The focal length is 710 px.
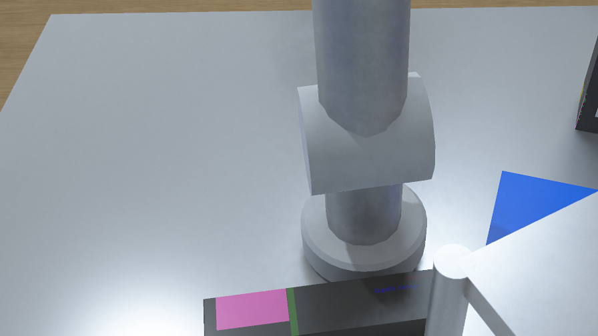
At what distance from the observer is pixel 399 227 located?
23.53 inches

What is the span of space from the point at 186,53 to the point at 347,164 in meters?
0.40

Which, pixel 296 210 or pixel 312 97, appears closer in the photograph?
pixel 312 97

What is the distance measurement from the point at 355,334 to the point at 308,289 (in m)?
0.05

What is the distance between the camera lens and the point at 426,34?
0.83 metres

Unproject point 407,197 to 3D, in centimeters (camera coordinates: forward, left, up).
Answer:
(61.9, -9.5, -2.6)

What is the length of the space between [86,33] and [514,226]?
563 mm

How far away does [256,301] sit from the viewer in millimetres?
557

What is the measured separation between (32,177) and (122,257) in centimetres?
15.2

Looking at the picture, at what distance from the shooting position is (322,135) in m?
0.49

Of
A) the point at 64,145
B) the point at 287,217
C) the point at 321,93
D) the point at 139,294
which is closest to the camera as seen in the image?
the point at 321,93

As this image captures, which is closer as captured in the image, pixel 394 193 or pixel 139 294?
pixel 394 193

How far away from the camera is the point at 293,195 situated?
2.216ft

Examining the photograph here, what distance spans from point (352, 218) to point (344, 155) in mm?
82

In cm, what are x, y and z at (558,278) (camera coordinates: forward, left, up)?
(33.5, -12.3, -5.2)

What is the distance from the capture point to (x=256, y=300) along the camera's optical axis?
0.56 meters

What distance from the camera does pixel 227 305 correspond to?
55.6 cm

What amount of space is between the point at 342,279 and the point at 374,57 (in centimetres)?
21.6

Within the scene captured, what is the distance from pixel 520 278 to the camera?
0.34 m

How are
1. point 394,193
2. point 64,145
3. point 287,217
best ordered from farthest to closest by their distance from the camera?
point 64,145, point 287,217, point 394,193

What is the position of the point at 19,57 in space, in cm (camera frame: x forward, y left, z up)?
(230.0, 90.8, 35.9)

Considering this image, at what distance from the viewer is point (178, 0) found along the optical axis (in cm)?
245.9

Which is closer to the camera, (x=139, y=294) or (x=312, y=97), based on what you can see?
(x=312, y=97)
